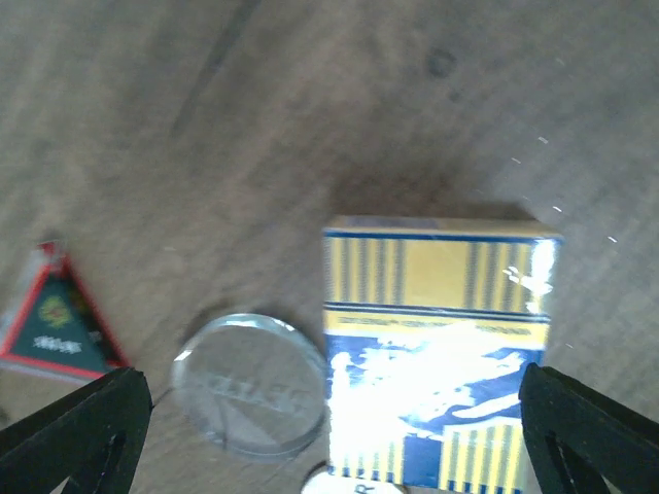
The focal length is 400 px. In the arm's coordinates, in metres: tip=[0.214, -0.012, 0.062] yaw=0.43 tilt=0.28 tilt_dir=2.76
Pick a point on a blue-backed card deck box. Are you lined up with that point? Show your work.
Blue-backed card deck box: pixel (438, 303)
Where the gripper would land: (353, 335)
Gap right in the image ≈ 0.024 m
Gap up in the image ≈ 0.012 m
Image right, in the arm's axes = (cos(yaw), sin(yaw)) = (cos(0.43), sin(0.43)) = (0.909, 0.417)
Image up, in the arm's axes = (-sin(yaw), cos(yaw)) = (-0.417, 0.909)
Move = gap right × image right + gap up × image up = 0.024 × (0.909, 0.417) + 0.012 × (-0.417, 0.909) = (0.017, 0.021) m
Target = tip + move = (0.214, -0.012) + (0.017, 0.021) = (0.231, 0.009) m
Distance to move = √(0.017² + 0.021²) = 0.027 m
Lined up (within 0.02 m)? 0.027 ≥ 0.02, so no
